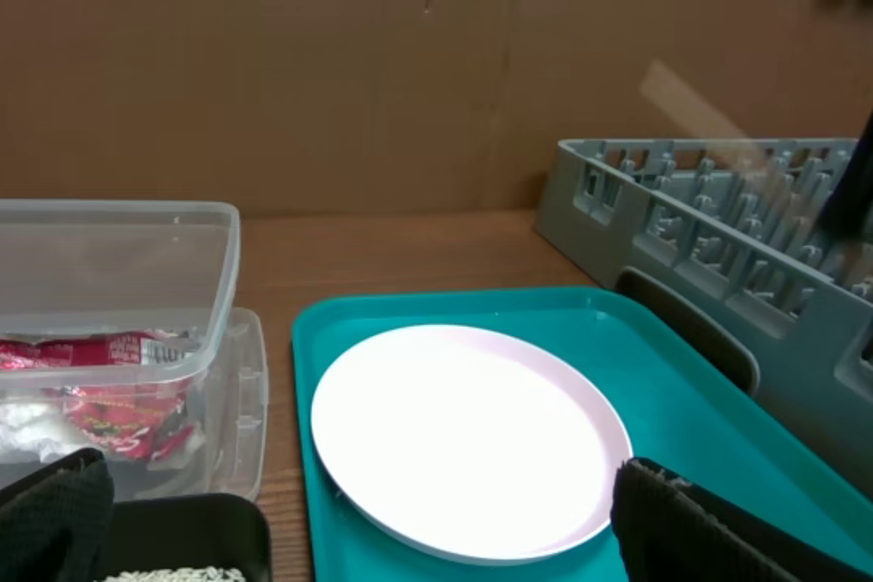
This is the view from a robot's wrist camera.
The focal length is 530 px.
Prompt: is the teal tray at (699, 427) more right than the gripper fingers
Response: Yes

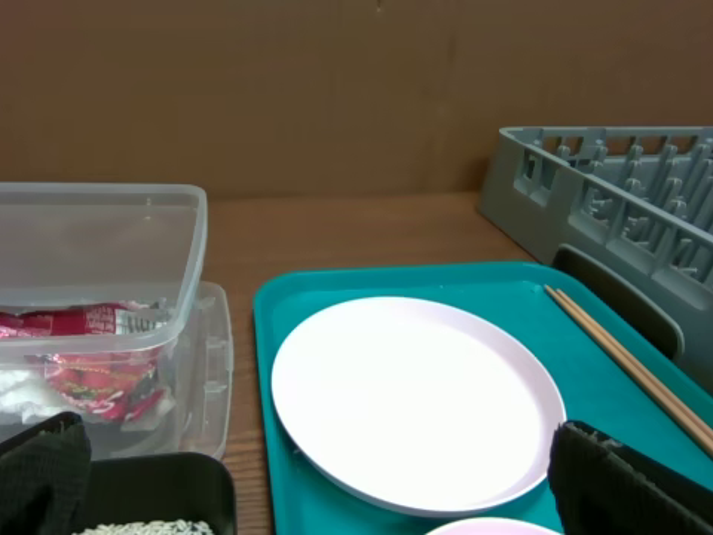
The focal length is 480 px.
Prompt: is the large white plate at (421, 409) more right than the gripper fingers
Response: Yes

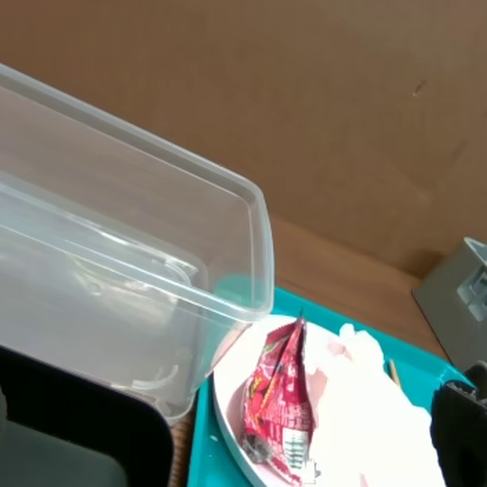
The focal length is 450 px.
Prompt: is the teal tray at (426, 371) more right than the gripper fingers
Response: Yes

